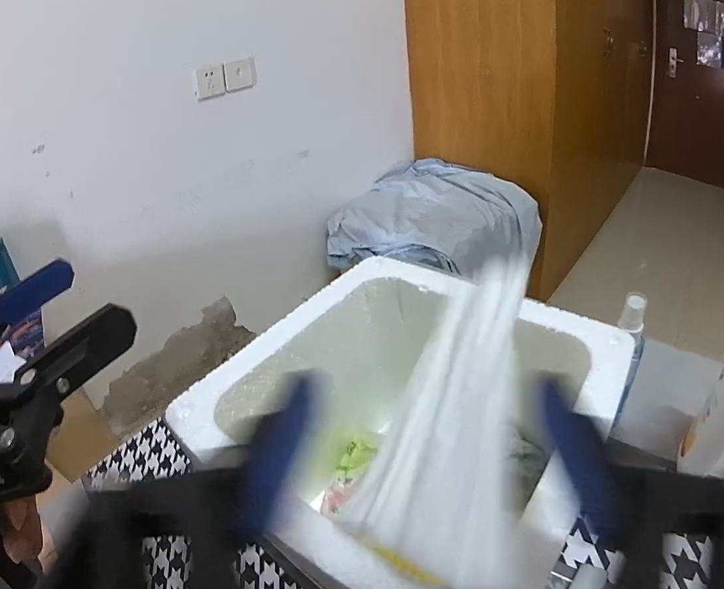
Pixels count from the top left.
Input: How much distance lies between the spot at (718, 306) and the spot at (411, 187), point to point in meters?
Output: 1.52 metres
Input: Work out how far the spot at (518, 28) is from the camera's viewpoint. I need it in meters.
Output: 1.00 metres
Input: Depth estimate for the spot at (511, 204), please. I need it in meters.
Output: 1.22 metres
Input: Give the depth of the spot at (480, 83) relative to the camera. I need it in meters.
Output: 1.20 metres
Input: Please identify which of the spot at (136, 125) and the spot at (411, 187) is nearest the camera.
Output: the spot at (136, 125)
Input: The spot at (111, 341) is how far from the camera in meters?
Output: 0.13 metres
Input: Distance, the spot at (136, 125) to the spot at (511, 204) in meters?
Output: 1.12 metres
Input: Could you estimate how far the spot at (718, 306) is from the camera in meters?
Output: 1.33 metres
